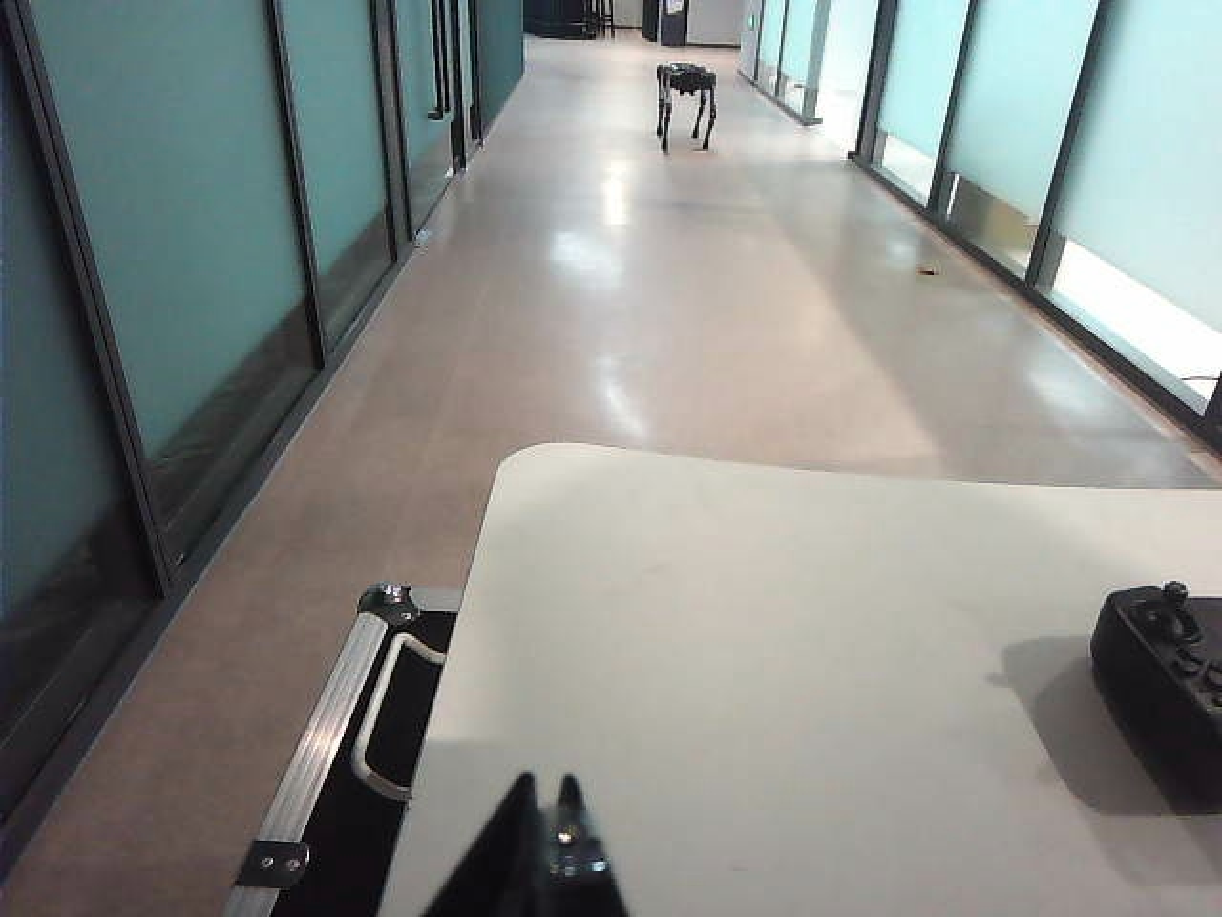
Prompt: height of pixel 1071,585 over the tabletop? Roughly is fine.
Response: about 0 centimetres

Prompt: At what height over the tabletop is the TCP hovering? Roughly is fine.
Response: about 21 centimetres

